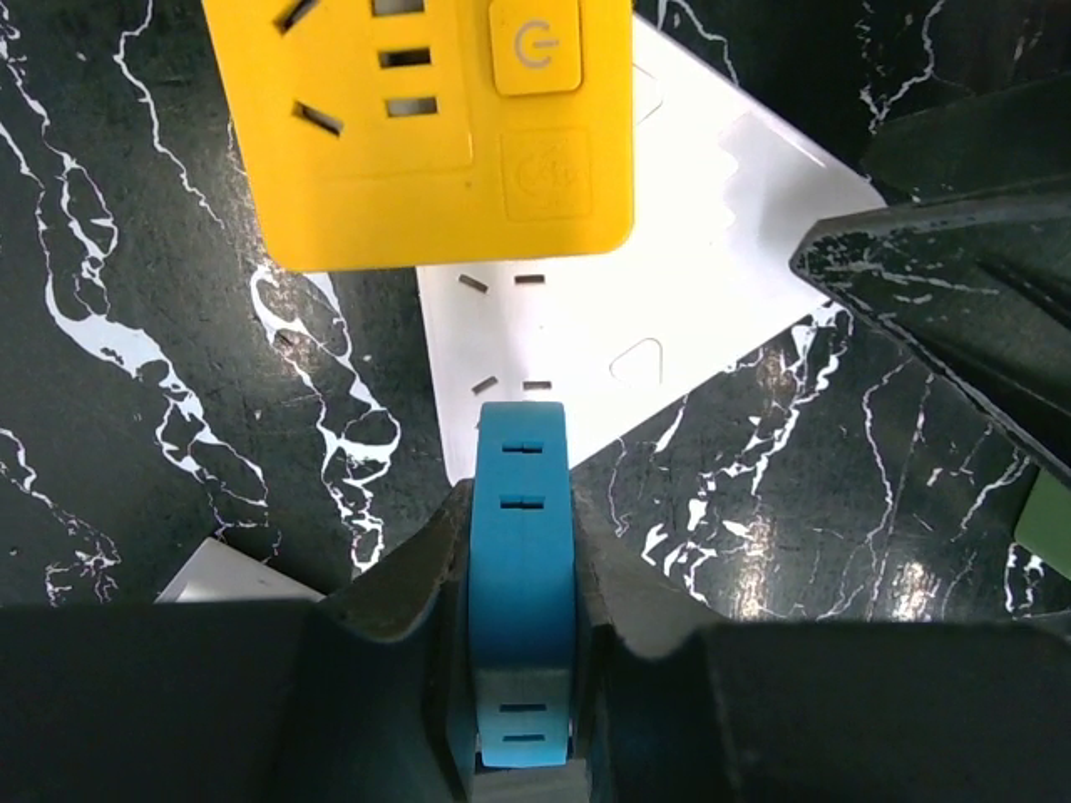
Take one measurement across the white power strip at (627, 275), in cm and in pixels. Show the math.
True span ~ 12.5 cm
Edge pixels: (450, 480), (769, 112)
Span in the image = sqrt((769 - 450)**2 + (480 - 112)**2) = 487 px
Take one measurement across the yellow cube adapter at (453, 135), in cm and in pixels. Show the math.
True span ~ 5.6 cm
Edge pixels: (238, 135), (631, 135)
Span in the image = 631 - 238 = 393 px
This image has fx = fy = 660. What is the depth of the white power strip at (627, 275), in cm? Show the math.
Depth = focal length * true span / span in the image = 660 * 12.5 / 487 = 16.9 cm
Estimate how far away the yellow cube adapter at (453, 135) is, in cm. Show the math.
Depth = focal length * true span / span in the image = 660 * 5.6 / 393 = 9.4 cm
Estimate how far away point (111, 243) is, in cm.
17.6
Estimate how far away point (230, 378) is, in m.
0.20
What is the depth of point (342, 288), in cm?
19.1
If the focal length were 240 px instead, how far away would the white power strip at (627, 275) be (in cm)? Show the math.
Depth = focal length * true span / span in the image = 240 * 12.5 / 487 = 6.2 cm
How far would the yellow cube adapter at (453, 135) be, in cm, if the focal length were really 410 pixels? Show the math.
Depth = focal length * true span / span in the image = 410 * 5.6 / 393 = 5.8 cm
